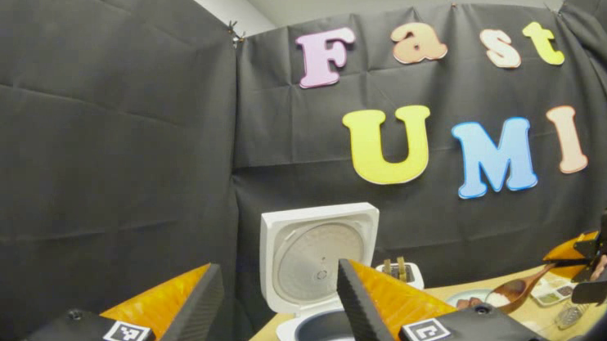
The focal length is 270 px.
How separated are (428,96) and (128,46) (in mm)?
1161

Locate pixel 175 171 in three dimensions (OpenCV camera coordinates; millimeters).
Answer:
(-473, 10, 887)

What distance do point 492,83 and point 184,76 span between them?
130.0 centimetres

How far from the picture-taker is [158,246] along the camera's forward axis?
2.494 ft

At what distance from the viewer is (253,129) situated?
1216 millimetres

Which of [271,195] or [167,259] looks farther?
[271,195]

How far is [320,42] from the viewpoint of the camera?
3.817ft

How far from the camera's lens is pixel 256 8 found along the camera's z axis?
8.450 feet

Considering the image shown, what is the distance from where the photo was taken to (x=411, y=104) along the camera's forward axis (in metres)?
0.95

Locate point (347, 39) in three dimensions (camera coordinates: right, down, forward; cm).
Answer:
(22.8, -70.5, 109.9)

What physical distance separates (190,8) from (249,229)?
4.192 ft

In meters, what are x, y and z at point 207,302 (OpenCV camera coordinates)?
(-0.048, 0.080, 0.114)

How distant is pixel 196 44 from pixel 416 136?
3.600 ft

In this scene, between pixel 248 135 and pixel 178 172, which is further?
pixel 248 135

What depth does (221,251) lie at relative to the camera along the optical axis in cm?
106.3

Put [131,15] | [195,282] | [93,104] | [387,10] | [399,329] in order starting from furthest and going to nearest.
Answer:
[387,10], [131,15], [93,104], [195,282], [399,329]

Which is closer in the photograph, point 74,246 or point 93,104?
point 74,246

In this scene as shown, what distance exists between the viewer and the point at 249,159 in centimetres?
119.0

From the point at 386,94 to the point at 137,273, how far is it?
3.906 ft

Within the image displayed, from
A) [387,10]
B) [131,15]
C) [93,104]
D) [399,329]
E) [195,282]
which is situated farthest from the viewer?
[387,10]

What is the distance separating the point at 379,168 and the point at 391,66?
50.6cm

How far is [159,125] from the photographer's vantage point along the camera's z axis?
0.83 meters

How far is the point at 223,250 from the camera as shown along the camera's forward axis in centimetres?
108.2
